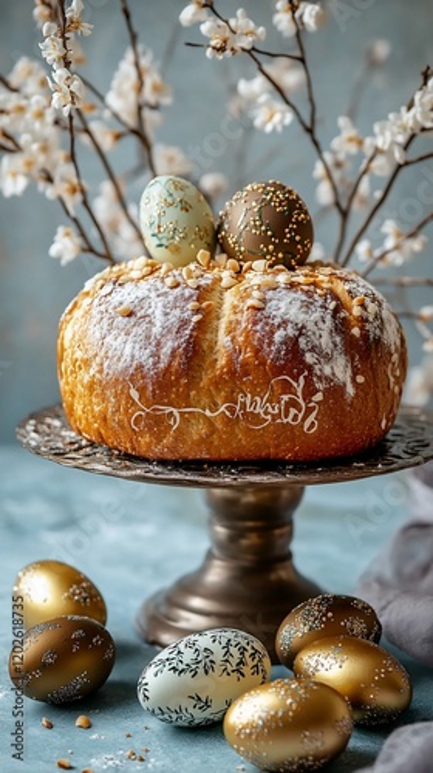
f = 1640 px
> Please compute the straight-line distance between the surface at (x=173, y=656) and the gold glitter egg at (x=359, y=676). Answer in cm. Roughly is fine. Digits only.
8
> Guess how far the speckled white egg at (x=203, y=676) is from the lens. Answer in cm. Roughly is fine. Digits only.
71
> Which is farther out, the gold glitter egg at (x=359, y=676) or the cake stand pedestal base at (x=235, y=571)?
cake stand pedestal base
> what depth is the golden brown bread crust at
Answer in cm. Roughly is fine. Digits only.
76
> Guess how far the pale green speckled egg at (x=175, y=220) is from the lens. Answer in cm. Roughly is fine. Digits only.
81
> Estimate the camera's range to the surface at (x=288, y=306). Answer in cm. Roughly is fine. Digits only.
77
